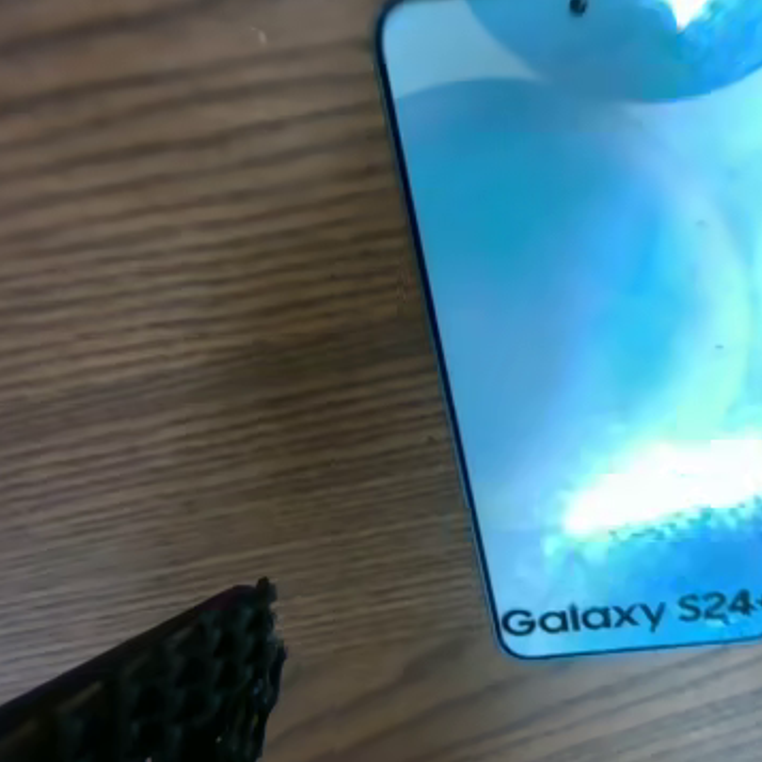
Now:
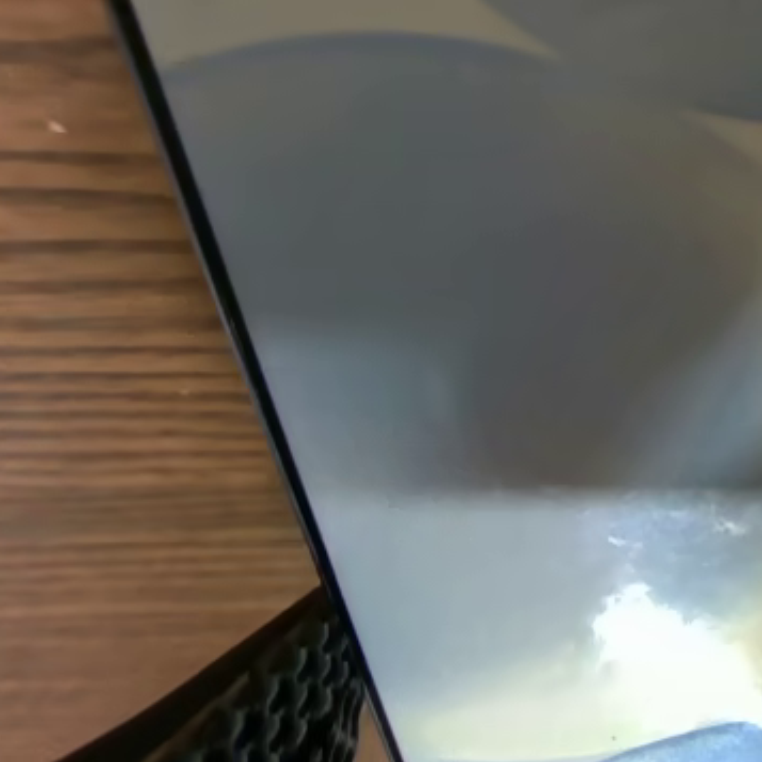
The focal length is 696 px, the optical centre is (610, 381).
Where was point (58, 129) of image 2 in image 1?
[262, 38]
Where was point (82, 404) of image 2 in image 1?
[271, 261]
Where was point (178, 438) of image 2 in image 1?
[338, 279]
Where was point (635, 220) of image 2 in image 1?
out of view
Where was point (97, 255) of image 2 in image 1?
[283, 129]
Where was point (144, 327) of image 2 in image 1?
[314, 183]
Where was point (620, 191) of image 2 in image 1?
out of view
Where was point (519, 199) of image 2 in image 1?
out of view
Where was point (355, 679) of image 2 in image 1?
on the gripper
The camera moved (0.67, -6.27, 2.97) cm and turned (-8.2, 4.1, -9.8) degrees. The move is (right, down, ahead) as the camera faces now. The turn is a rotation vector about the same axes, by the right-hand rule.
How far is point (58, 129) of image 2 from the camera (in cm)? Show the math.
Match in image 1: (262, 38)
Lens distortion: too large to triangulate
Estimated depth ≈ 8.5 cm
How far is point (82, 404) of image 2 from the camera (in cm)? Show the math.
Match in image 1: (271, 261)
Lens distortion: too large to triangulate
Estimated depth ≈ 10.7 cm
